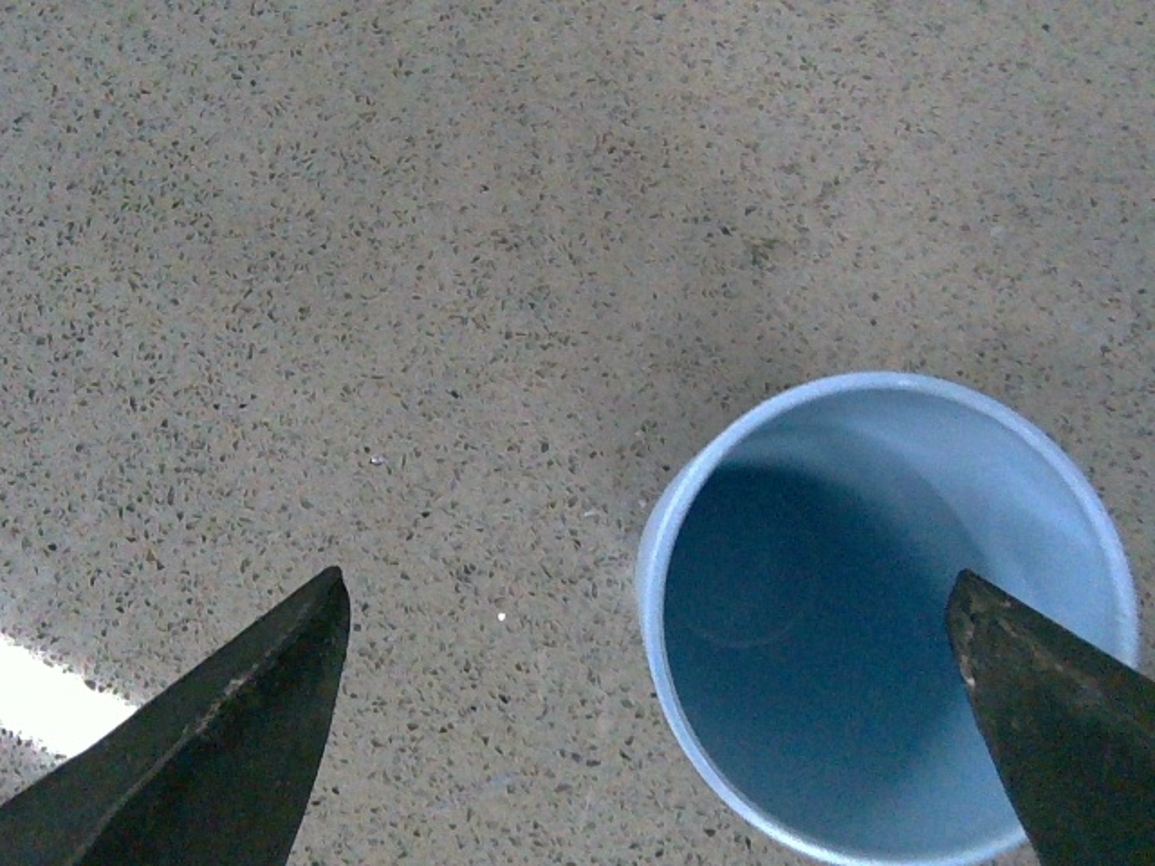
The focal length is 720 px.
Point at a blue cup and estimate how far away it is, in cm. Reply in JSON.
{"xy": [1011, 469], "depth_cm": 12.4}
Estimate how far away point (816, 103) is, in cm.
23.9
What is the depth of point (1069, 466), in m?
0.116
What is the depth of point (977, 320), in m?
0.227
